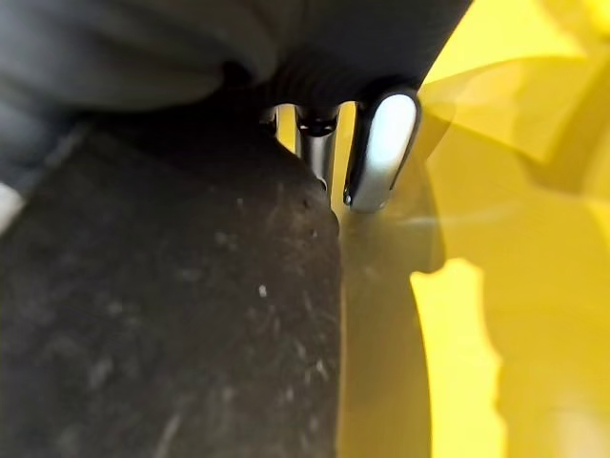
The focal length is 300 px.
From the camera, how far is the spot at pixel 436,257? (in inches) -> 4.3 in
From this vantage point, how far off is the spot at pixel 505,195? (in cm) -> 10.8 cm
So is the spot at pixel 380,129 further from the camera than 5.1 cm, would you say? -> Yes
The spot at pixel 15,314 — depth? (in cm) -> 3.2 cm
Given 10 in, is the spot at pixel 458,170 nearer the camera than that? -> Yes
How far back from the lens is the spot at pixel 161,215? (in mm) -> 46 mm
